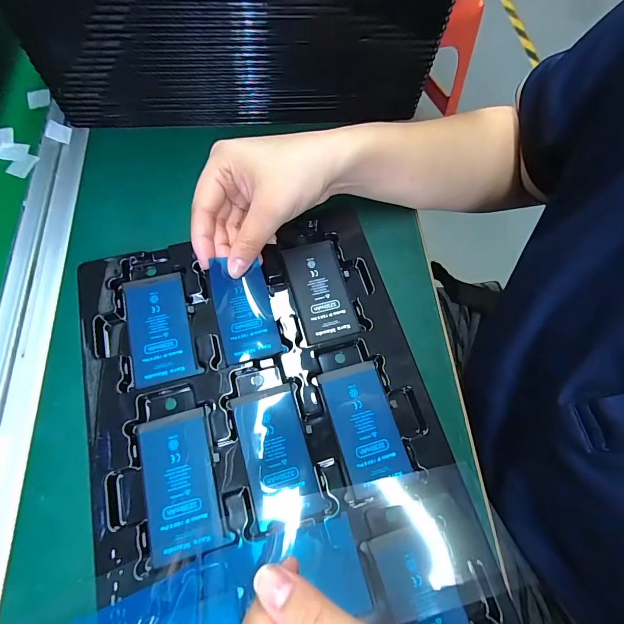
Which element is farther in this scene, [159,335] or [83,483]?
[159,335]

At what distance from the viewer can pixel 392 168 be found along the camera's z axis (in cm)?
28.5

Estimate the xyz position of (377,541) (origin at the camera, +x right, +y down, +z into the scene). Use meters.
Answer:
(0.041, 0.144, 0.231)

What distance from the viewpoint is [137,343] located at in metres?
0.269

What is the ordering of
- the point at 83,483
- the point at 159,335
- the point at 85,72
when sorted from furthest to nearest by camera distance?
the point at 85,72 > the point at 159,335 > the point at 83,483

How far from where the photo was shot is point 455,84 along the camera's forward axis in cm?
116.3

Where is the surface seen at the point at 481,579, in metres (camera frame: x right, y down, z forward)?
(0.102, 0.162, 0.222)

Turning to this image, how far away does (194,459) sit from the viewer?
241 millimetres

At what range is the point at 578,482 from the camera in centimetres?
20.7

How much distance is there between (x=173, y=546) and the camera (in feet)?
0.724

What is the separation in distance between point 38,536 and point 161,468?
0.077 meters

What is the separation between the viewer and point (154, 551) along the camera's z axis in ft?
0.718

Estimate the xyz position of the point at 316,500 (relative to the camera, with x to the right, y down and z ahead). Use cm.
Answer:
(0.3, 12.1, 23.7)

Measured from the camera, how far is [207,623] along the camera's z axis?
20.8 centimetres

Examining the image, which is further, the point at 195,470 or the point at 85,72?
the point at 85,72

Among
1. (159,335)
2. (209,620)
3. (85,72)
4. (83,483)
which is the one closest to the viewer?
(209,620)

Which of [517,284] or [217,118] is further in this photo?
[217,118]

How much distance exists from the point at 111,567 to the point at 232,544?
0.068m

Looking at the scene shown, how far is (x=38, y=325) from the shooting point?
277mm

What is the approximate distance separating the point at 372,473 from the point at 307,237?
19.1 centimetres

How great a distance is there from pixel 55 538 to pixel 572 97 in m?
0.422

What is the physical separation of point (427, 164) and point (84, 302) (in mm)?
284

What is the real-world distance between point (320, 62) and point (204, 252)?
0.230m
